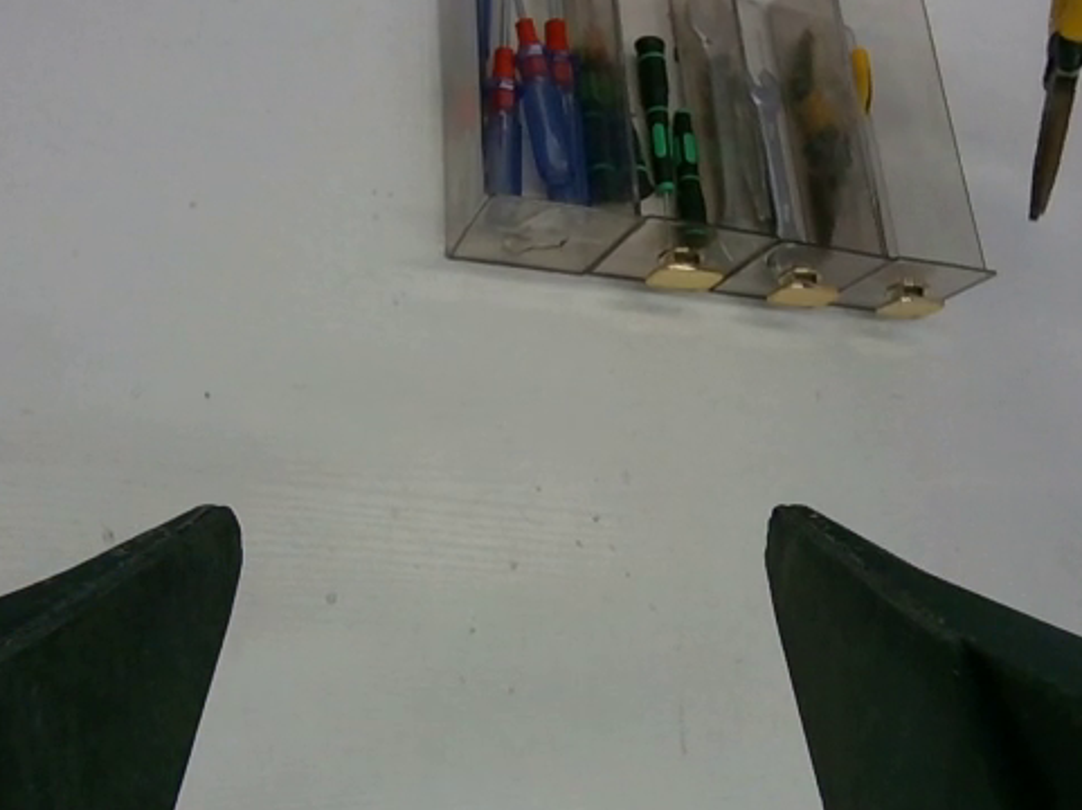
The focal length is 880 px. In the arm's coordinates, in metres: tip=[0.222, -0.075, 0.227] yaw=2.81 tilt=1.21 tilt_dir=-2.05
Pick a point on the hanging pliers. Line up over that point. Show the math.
Hanging pliers: pixel (1065, 55)
Where the gripper would land: (301, 625)
Error right in the picture ≈ 0.298 m
Error up in the picture ≈ 0.250 m
Picture right, in the arm's axes = (cos(yaw), sin(yaw)) = (cos(2.81), sin(2.81)) = (-0.946, 0.326)
Picture up, in the arm's axes = (-sin(yaw), cos(yaw)) = (-0.326, -0.946)
Move = error right × picture right + error up × picture up = 0.298 × (-0.946, 0.326) + 0.250 × (-0.326, -0.946) = (-0.363, -0.139) m
Goal = tip + move = (0.222, -0.075) + (-0.363, -0.139) = (-0.141, -0.214) m
Length of the move = √((-0.363)² + (-0.139)²) = 0.389 m
Lined up before the move (within 0.02 m)? 0.389 ≥ 0.02, so no
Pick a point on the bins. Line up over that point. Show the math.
Bins: pixel (529, 237)
Where the gripper would land: (301, 625)
Error right in the picture ≈ 0.090 m
Error up in the picture ≈ 0.183 m
Picture right, in the arm's axes = (cos(yaw), sin(yaw)) = (cos(2.81), sin(2.81)) = (-0.946, 0.326)
Picture up, in the arm's axes = (-sin(yaw), cos(yaw)) = (-0.326, -0.946)
Move = error right × picture right + error up × picture up = 0.090 × (-0.946, 0.326) + 0.183 × (-0.326, -0.946) = (-0.145, -0.144) m
Goal = tip + move = (0.222, -0.075) + (-0.145, -0.144) = (0.077, -0.219) m
Length of the move = √((-0.145)² + (-0.144)²) = 0.204 m
Lined up before the move (within 0.02 m)? 0.204 ≥ 0.02, so no
